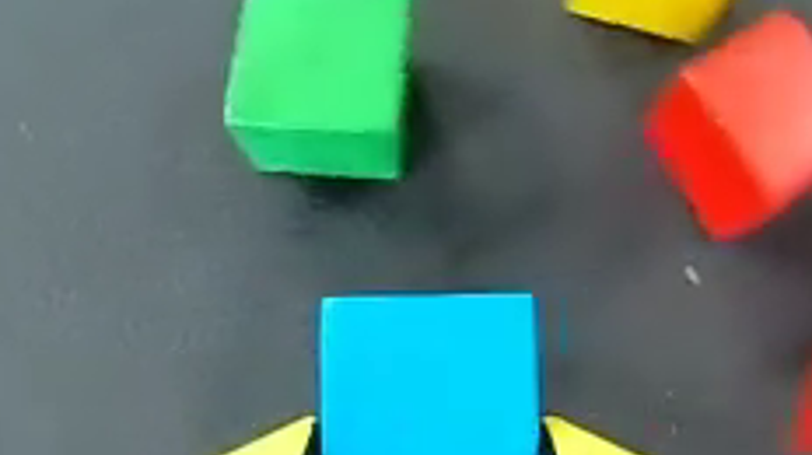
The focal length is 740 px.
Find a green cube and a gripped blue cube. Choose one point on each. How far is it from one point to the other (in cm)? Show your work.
Green cube: pixel (320, 54), depth: about 12.7 cm
Gripped blue cube: pixel (428, 393), depth: about 9.7 cm
Gap across the image: about 5.4 cm
Depth gap = 12.7 - 9.7 = 3.0 cm
Total distance = sqrt(gap across the image^2 + depth gap^2) = sqrt(5.4^2 + 3.0^2) = 6.2 cm
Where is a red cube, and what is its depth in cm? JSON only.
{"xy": [757, 117], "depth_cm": 12.7}
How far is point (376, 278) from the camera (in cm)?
14.6
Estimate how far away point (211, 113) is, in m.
0.156
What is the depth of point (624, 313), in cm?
14.5
